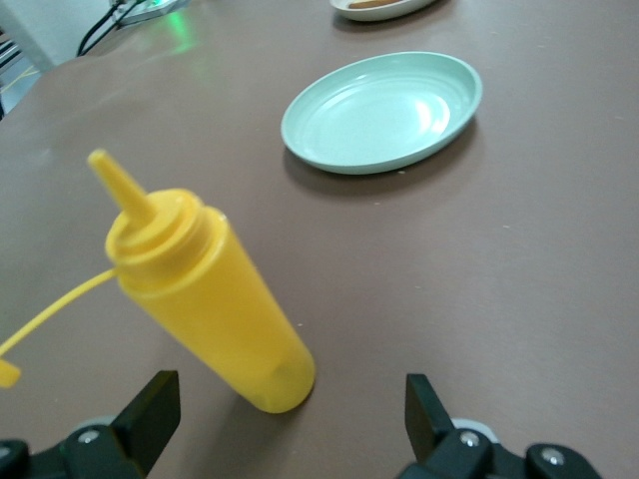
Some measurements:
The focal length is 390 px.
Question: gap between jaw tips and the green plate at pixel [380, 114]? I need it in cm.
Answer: 32.0 centimeters

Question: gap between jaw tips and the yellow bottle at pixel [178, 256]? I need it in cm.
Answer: 7.3 centimeters

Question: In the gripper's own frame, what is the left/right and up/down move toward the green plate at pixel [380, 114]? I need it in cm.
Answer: right 7.6 centimeters; up 16.4 centimeters

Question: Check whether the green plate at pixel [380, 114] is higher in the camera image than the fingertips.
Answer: yes

